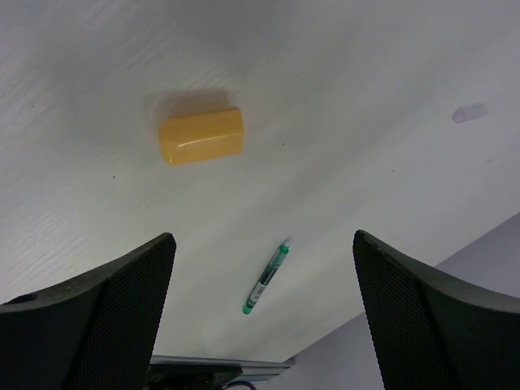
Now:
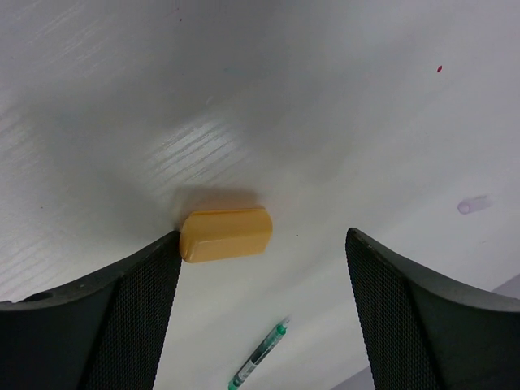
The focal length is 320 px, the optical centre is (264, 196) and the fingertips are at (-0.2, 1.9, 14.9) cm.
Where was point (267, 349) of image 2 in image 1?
[274, 269]
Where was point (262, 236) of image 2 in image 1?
[238, 133]
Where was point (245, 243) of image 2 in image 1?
[223, 141]
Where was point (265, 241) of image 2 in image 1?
[241, 141]
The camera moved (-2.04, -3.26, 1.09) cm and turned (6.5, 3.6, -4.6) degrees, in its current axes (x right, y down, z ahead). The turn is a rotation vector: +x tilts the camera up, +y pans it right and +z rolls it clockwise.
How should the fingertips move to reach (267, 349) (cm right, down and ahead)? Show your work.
Same point in image 1: (274, 269)
Lens distortion: small
With the camera's turn undone = (274, 269) rotated by (-6.5, -3.6, 4.6) degrees = (246, 308)
Disparity in y = 308 - 349 = -41 px
Pixels from centre = 308 - 196 = 112 px
Depth = (focal length * move down - pixels from centre * move ahead) / disparity = (320 * (-3.26) - 112 * 1.09) / (-41) = (-1043.2 - 122.08) / (-41) = -1165.28 / (-41) = 28.4 cm
Right of the camera ≈ 0.3 cm
Down from the camera ≈ 13.7 cm
From the fingertips = (right, down, depth) - fingertips = (0.3, 13.7, 28.4) - (-0.2, 1.9, 14.9) = (0.5, 11.8, 13.5) cm
If I closed now, would that point be between the fingertips? no
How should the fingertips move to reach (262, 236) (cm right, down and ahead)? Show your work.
Same point in image 1: (238, 133)
Lens distortion: small
With the camera's turn undone = (238, 133) rotated by (-6.5, -3.6, 4.6) degrees = (222, 167)
Disparity in y = 167 - 236 = -69 px
Pixels from centre = 167 - 196 = -29 px
Depth = (focal length * move down - pixels from centre * move ahead) / disparity = (320 * (-3.26) - (-29) * 1.09) / (-69) = (-1043.2 - (-31.61)) / (-69) = -1011.59 / (-69) = 14.7 cm
Right of the camera = (x - centre x) * depth / focal length = (262 - 264) * 14.7 / 320 = -0.1 cm
Down from the camera = (y - centre y) * depth / focal length = (236 - 196) * 14.7 / 320 = 1.8 cm
From the fingertips = (right, down, depth) - fingertips = (-0.1, 1.8, 14.7) - (-0.2, 1.9, 14.9) = (0.1, -0.1, -0.2) cm
If I closed now, would that point be between the fingertips? yes
